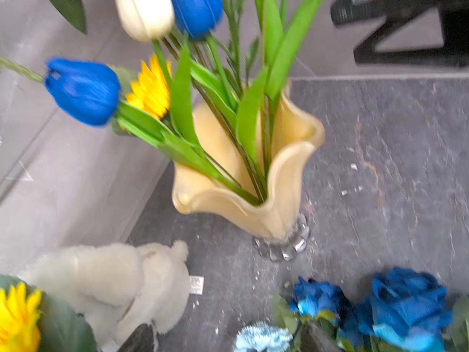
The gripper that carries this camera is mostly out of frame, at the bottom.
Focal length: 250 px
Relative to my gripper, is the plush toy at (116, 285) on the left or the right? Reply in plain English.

Left, judging by the image.

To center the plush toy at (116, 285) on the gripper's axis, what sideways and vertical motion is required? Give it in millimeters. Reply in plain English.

It's 119 millimetres left and 115 millimetres down.

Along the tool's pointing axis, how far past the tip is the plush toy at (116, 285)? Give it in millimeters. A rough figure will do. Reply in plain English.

Approx. 141 millimetres.

